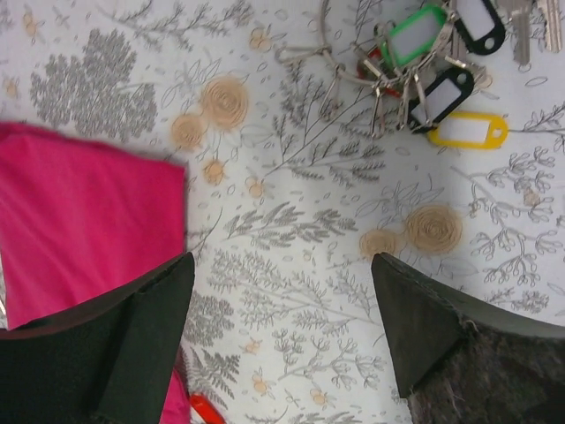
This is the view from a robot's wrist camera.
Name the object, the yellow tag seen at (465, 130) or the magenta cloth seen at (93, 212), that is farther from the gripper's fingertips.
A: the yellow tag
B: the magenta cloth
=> B
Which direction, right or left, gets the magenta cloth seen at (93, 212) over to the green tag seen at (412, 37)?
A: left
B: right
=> B
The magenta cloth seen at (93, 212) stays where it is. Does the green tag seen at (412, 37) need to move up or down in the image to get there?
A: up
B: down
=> B
